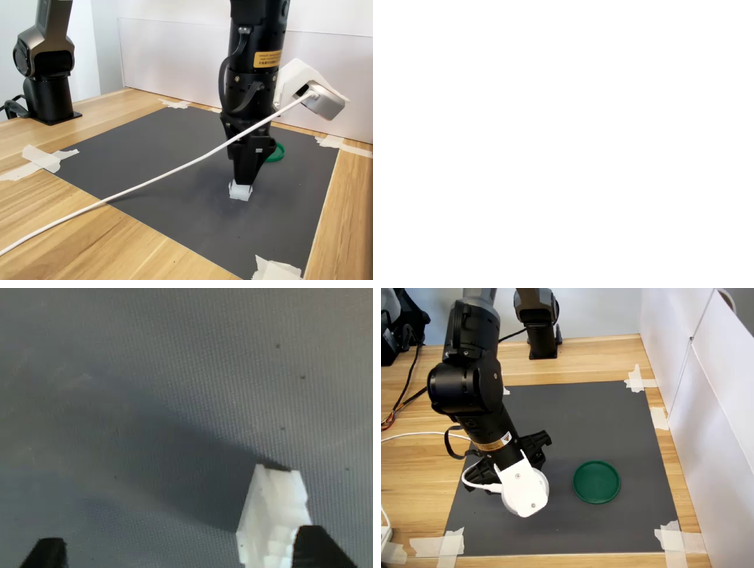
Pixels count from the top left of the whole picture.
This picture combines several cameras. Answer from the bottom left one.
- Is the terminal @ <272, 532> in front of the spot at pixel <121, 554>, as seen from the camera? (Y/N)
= Y
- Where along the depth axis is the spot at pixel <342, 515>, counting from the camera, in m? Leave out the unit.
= 0.147
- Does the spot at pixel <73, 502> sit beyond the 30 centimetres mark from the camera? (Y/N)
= N
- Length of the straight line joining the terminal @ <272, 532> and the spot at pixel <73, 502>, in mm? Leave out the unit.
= 58
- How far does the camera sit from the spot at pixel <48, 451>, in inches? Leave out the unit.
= 5.5
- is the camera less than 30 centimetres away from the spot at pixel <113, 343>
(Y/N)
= Y
